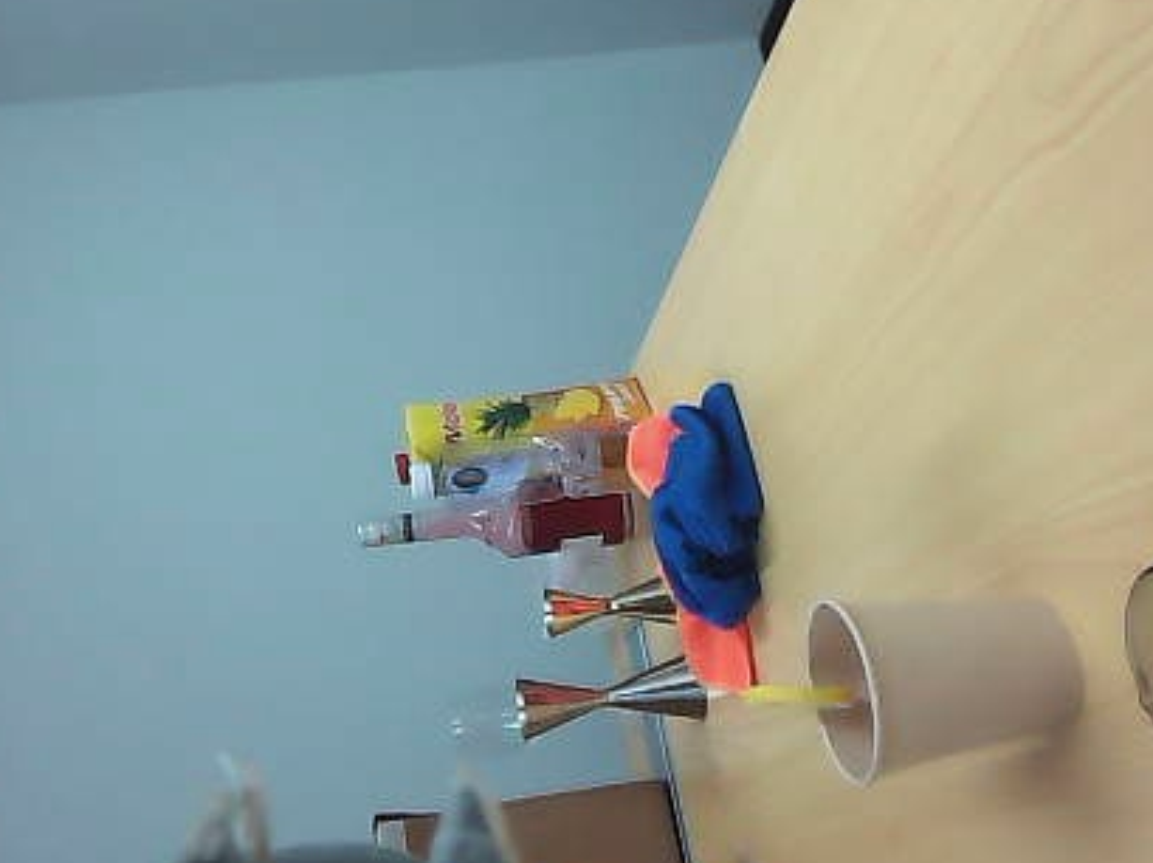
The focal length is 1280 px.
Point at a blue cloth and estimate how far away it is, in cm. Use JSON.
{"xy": [711, 500], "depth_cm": 91.3}
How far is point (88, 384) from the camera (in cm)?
233.2
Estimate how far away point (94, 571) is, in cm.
217.4
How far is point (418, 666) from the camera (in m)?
2.172
